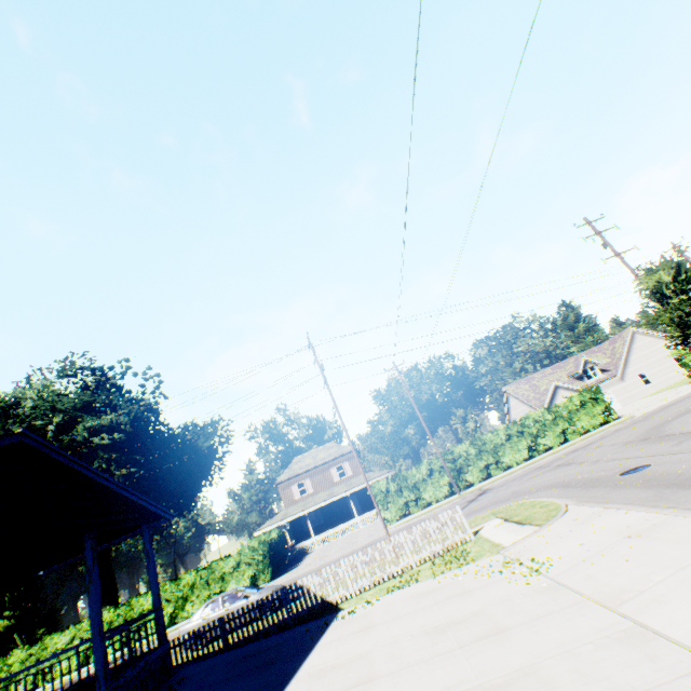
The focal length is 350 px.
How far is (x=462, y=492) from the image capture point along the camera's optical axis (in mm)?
27375

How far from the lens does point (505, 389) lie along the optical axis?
45844 millimetres

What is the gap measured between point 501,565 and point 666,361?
153ft

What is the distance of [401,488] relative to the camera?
3009 cm

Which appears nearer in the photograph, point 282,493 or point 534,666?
point 534,666

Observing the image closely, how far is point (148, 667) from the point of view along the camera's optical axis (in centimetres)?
934

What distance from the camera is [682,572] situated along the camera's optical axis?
226 inches

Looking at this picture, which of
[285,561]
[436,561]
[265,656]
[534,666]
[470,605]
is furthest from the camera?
[285,561]

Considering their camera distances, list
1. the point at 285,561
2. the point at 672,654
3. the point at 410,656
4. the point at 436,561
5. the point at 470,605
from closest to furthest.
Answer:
the point at 672,654 → the point at 410,656 → the point at 470,605 → the point at 436,561 → the point at 285,561

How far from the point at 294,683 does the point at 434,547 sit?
26.0 ft

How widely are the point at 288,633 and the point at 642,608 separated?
879 cm

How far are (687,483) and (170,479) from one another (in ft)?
197

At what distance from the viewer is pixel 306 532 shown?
3922 centimetres

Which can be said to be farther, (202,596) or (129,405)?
(129,405)

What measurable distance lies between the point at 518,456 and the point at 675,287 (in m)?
18.1

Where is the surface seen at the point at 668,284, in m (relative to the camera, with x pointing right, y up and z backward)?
(14.57, 2.75, -15.56)

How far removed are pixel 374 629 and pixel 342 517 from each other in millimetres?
34010

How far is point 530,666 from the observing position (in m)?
4.99

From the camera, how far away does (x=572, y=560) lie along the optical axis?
26.1 feet

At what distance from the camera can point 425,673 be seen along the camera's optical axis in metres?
5.71

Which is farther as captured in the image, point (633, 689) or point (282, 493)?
point (282, 493)

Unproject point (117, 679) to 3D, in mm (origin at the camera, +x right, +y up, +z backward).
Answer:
(-5468, -8002, -8273)

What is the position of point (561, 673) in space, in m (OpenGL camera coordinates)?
(2.91, -4.41, -4.64)
